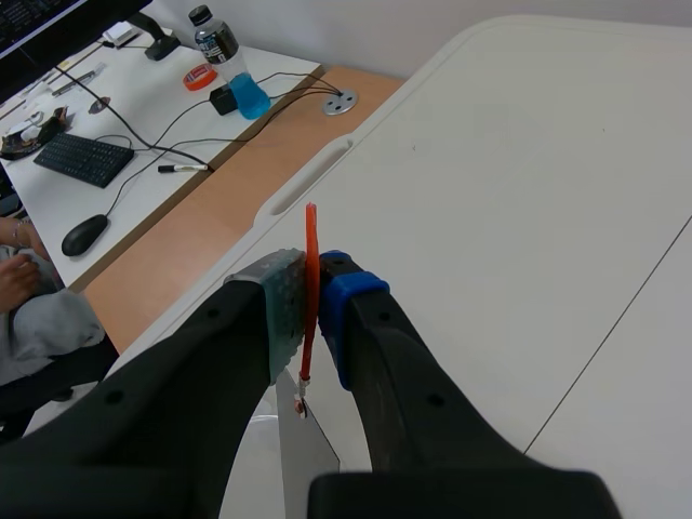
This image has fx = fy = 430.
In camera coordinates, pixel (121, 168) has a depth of 98 cm.
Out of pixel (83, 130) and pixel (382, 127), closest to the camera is pixel (382, 127).
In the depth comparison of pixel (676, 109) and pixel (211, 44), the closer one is pixel (676, 109).
